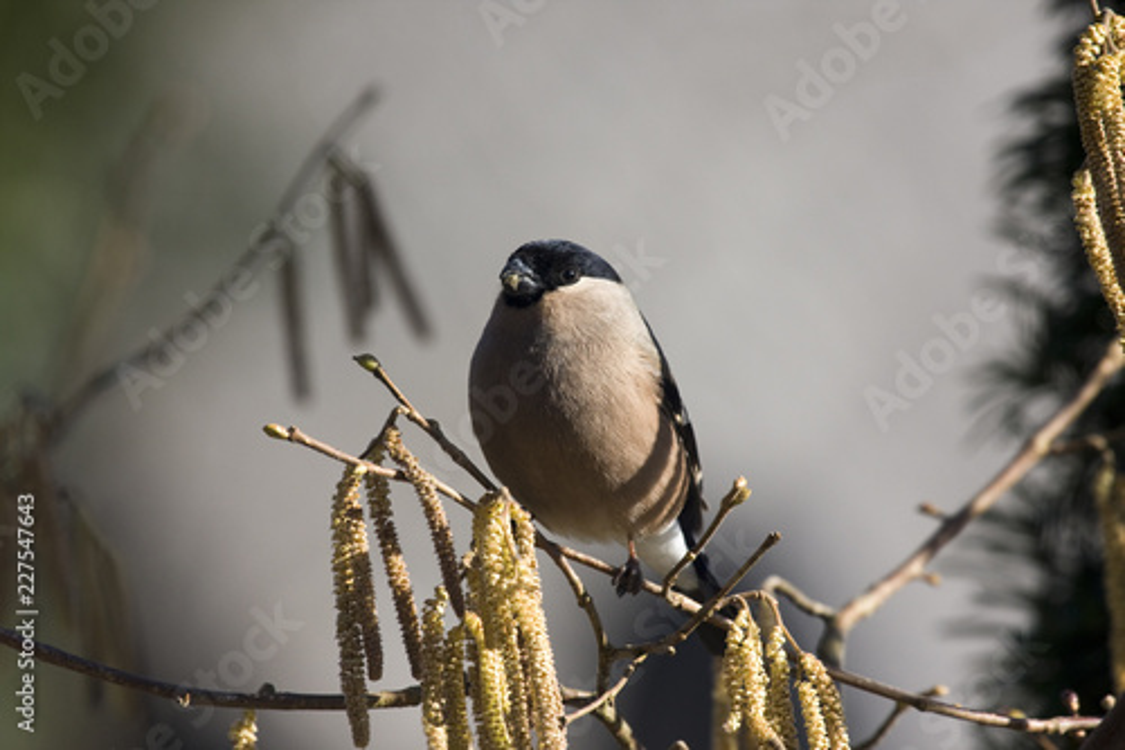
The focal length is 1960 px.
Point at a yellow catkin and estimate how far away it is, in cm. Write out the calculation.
Location: (349, 606)
Edges: (345, 469), (356, 746)
Size in the image = √((356 - 345)² + (746 - 469)²) = 277 px
Actual size ≈ 5.8 cm
Depth = focal length · actual size / size in the image = 1960 · 5.8 / 277 = 41.0 cm
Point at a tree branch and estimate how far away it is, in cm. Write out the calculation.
Location: (237, 273)
Edges: (57, 435), (376, 97)
Size in the image = √((376 - 57)² + (435 - 97)²) = 465 px
Actual size ≈ 12.7 cm
Depth = focal length · actual size / size in the image = 1960 · 12.7 / 465 = 53.5 cm
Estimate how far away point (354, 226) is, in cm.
54.9
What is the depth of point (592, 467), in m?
0.58
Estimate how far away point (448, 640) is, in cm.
40.1
